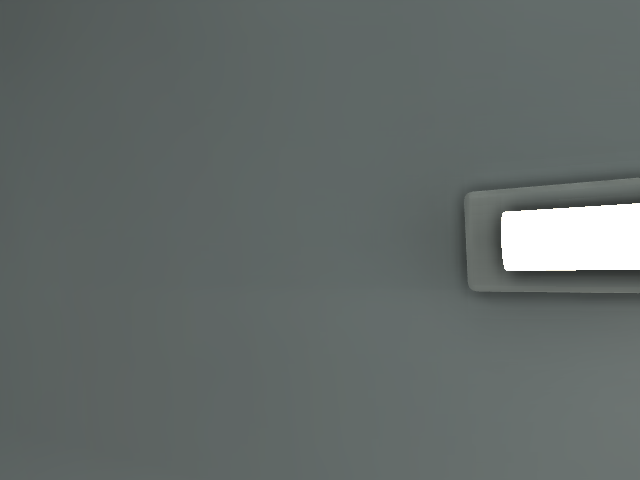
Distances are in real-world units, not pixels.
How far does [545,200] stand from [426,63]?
0.108 meters

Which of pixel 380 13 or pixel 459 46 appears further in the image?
pixel 380 13

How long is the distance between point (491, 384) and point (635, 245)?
0.113 meters

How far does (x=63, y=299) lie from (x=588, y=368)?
16.45 inches

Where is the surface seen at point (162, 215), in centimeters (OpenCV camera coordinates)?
(-12.4, -1.9, 36.6)

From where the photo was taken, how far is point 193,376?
35.6 cm

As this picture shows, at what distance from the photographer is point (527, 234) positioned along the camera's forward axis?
0.194 m

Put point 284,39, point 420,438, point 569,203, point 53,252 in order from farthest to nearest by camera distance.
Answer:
point 53,252, point 284,39, point 420,438, point 569,203

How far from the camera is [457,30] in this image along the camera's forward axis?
259mm

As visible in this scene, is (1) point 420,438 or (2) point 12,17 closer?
(1) point 420,438

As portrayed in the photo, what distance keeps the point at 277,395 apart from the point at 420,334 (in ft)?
0.371

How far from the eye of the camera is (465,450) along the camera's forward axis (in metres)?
0.263

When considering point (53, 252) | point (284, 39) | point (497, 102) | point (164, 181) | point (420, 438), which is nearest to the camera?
point (497, 102)

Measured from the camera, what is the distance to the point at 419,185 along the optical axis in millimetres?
271

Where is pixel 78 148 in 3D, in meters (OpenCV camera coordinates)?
(-0.214, -0.081, 0.410)

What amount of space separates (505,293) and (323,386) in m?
0.130

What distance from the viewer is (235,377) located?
0.337m

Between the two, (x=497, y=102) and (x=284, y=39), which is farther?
(x=284, y=39)

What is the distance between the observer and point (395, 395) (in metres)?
0.281

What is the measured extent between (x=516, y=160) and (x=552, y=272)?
0.066 m

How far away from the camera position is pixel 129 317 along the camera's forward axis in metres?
0.386

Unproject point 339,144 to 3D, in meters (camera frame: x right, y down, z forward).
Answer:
(0.012, -0.061, 0.294)

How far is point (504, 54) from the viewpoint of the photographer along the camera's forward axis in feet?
0.813
